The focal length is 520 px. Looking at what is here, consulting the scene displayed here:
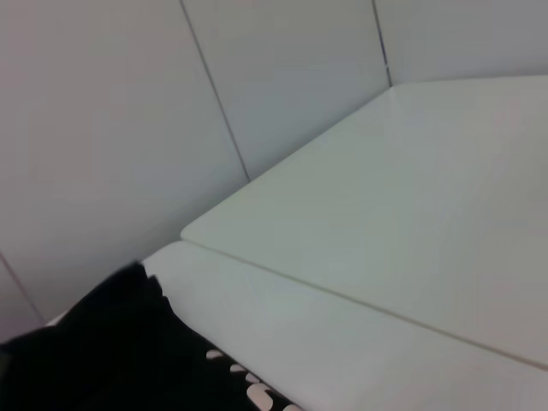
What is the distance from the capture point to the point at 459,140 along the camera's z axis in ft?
2.474

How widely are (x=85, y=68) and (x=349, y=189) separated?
0.400 meters

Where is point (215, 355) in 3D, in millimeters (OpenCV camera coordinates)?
(-61, 143, 501)

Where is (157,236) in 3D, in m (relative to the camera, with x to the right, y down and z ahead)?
(-0.195, 0.048, 0.837)

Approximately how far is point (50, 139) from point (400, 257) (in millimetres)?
488

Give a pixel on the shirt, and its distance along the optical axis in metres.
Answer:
(103, 351), 0.535 metres

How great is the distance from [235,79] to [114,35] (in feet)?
0.667

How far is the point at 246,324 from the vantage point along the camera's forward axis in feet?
1.778

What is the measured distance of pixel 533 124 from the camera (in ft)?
2.372

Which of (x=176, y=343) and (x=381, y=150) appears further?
(x=381, y=150)

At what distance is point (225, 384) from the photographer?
0.463 m

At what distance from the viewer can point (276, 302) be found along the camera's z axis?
558mm

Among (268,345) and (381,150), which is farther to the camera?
(381,150)

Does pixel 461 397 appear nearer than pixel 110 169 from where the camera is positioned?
Yes

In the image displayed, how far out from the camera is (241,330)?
21.08 inches

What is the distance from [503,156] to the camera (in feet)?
2.212

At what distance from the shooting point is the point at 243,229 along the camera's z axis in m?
0.735

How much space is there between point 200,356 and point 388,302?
0.189m
